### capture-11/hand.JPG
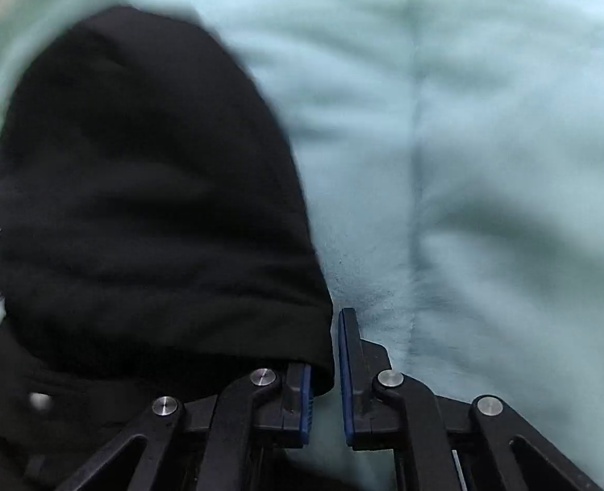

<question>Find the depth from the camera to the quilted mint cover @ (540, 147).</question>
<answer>0.123 m</answer>
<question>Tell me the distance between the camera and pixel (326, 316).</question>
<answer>0.117 m</answer>
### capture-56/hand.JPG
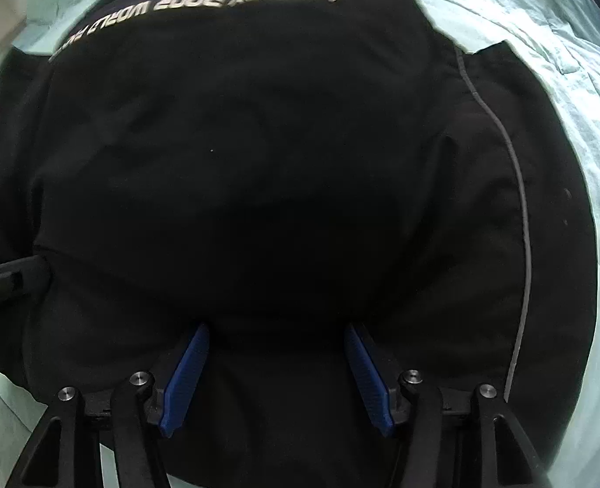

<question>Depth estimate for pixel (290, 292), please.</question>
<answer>0.134 m</answer>
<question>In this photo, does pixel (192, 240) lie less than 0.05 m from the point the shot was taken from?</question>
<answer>no</answer>
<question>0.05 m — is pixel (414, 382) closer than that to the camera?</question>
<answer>no</answer>
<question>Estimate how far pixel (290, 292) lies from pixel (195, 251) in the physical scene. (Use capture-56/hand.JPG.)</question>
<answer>0.051 m</answer>
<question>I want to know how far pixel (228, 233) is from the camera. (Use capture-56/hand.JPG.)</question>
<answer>0.127 m</answer>
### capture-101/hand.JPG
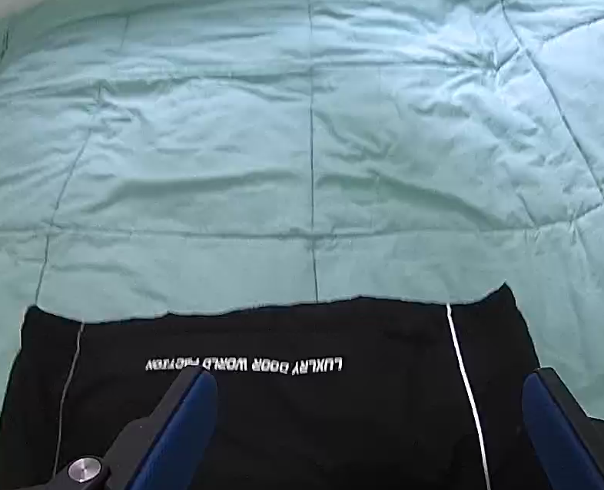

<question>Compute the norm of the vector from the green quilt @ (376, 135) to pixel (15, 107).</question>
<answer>0.661 m</answer>
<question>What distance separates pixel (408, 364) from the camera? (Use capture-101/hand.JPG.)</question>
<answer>0.368 m</answer>
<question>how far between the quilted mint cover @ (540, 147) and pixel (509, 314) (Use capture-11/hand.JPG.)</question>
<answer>0.085 m</answer>
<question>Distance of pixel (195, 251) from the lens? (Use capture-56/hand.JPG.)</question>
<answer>0.127 m</answer>
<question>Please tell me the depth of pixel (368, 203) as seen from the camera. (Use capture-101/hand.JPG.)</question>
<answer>0.553 m</answer>
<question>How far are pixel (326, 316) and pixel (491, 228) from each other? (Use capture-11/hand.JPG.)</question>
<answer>0.083 m</answer>
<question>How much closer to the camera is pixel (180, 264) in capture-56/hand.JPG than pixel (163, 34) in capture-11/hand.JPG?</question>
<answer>0.025 m</answer>
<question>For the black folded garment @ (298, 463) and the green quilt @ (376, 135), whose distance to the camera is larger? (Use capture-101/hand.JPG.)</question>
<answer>the green quilt</answer>
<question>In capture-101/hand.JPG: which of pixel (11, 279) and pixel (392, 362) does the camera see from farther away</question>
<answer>pixel (11, 279)</answer>
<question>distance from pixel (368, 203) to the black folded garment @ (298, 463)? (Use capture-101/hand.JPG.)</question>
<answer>0.318 m</answer>
